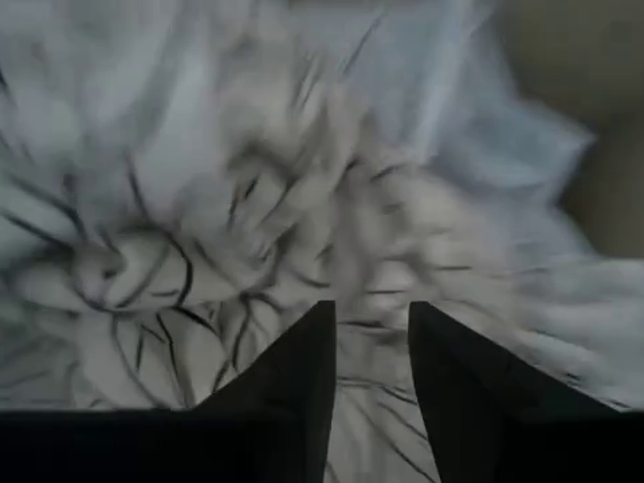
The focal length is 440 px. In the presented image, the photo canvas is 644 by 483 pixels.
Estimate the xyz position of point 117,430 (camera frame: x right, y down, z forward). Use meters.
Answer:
(-0.017, 0.015, 0.036)

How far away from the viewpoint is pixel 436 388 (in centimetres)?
8.4

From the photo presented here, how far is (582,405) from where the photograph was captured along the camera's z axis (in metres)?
0.057

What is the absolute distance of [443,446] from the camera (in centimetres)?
8.1

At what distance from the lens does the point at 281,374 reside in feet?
0.221

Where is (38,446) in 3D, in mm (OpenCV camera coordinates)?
(-24, 17, 36)

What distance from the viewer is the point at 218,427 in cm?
3.5

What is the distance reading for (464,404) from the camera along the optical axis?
0.071 metres

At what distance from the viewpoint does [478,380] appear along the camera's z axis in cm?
6.6

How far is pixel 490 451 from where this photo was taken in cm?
6.3

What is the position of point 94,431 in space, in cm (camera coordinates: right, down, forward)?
(-1.9, 1.6, 3.6)

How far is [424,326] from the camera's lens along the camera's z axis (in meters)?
0.090
